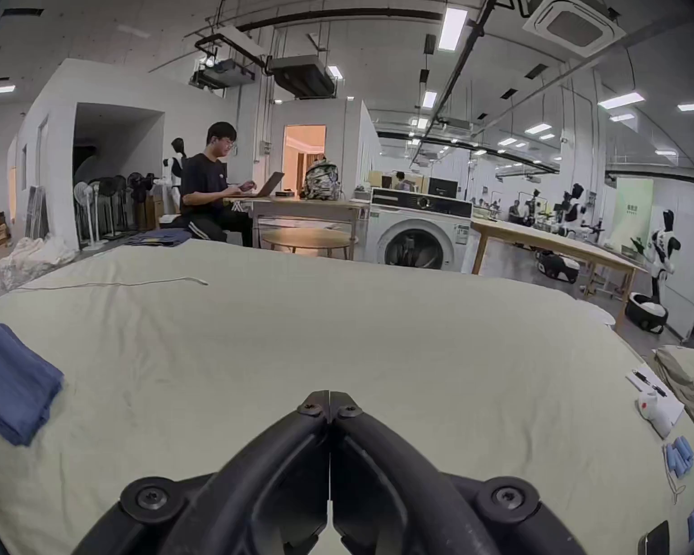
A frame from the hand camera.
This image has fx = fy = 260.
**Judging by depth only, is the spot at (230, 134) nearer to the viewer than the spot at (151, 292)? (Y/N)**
N

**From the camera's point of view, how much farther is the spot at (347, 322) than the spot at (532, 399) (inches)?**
8.1 in

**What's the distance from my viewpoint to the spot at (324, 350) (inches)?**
17.5 in

